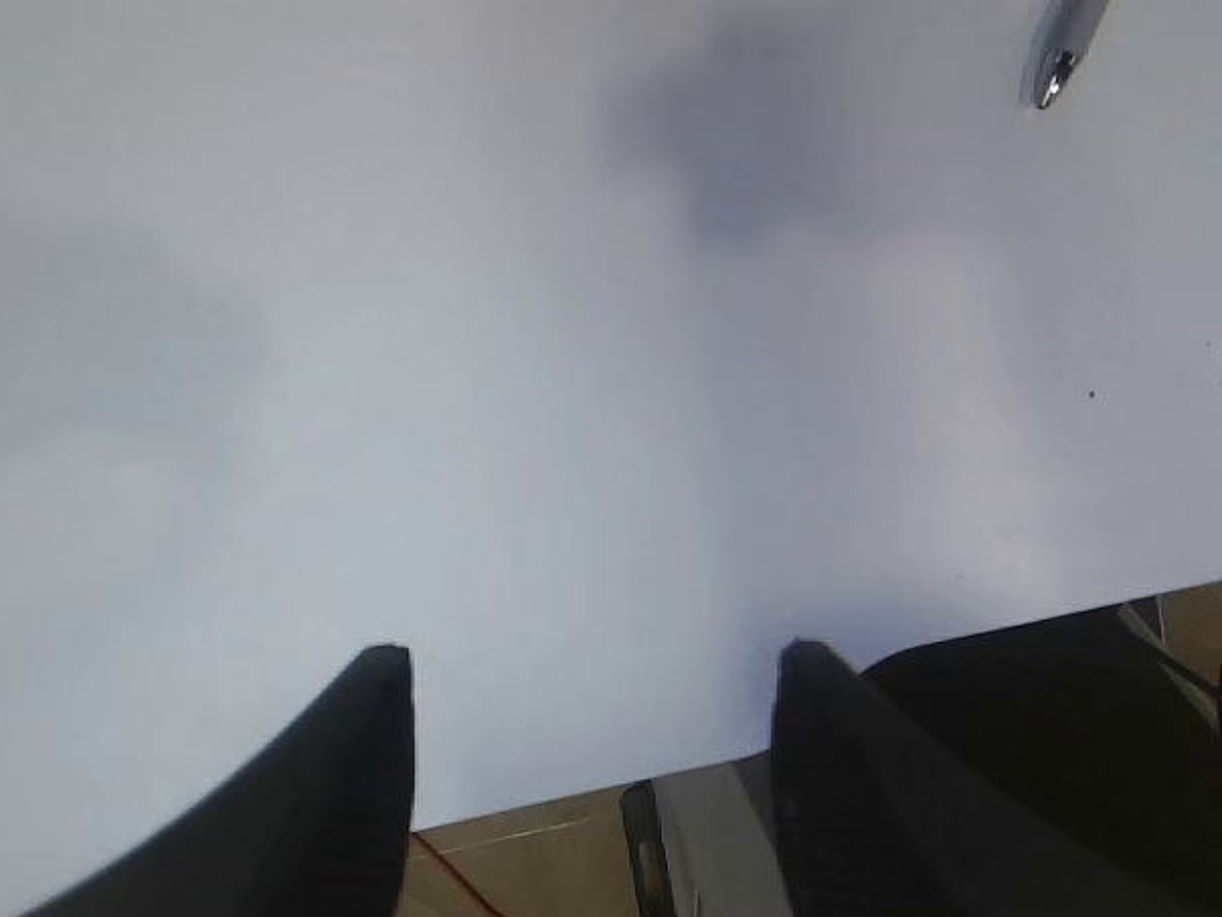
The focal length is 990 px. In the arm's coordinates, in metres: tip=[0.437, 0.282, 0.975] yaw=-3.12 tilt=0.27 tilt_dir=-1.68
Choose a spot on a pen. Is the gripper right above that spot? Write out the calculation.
Pen: at (1063, 39)
Going straight down, the gripper lands at: (562, 490)
Gap right in the picture: about 0.149 m
Gap up in the picture: about 0.140 m
Picture right, in the arm's axes = (cos(yaw), sin(yaw)) = (cos(-3.12), sin(-3.12)) = (-1.000, -0.022)
Picture up, in the arm's axes = (-sin(yaw), cos(yaw)) = (0.022, -1.000)
Move = gap right * picture right + gap up * picture up = 0.149 * (-1.000, -0.022) + 0.140 * (0.022, -1.000) = (-0.146, -0.143) m
Target = tip + move = (0.437, 0.282) + (-0.146, -0.143) = (0.291, 0.139) m
Length of the move = sqrt((-0.146)^2 + (-0.143)^2) = 0.204 m
Lined up (within 0.02 m)? 0.204 >= 0.02, so no
